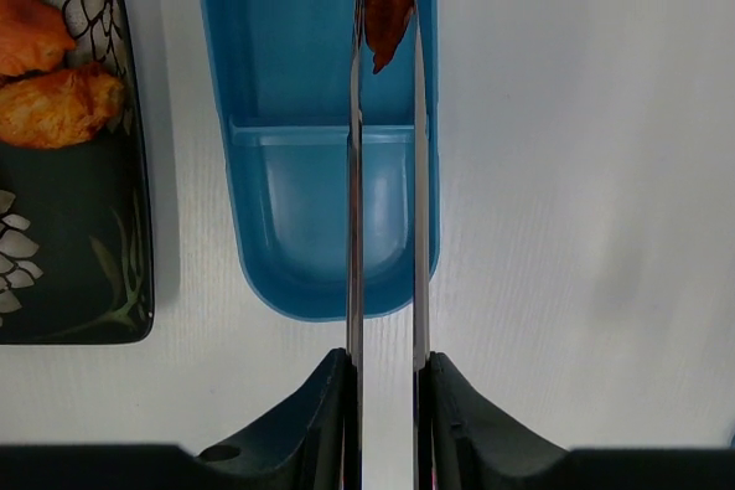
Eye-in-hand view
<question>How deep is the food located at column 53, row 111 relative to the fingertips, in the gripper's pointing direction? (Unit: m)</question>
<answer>Something like 0.124 m.</answer>
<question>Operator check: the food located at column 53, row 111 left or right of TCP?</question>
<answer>Looks like left.</answer>
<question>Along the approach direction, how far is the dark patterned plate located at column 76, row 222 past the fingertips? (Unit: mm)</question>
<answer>Estimated 116 mm.</answer>
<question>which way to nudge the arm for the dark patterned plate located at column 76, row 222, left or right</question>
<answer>Left, as far as I can tell.</answer>
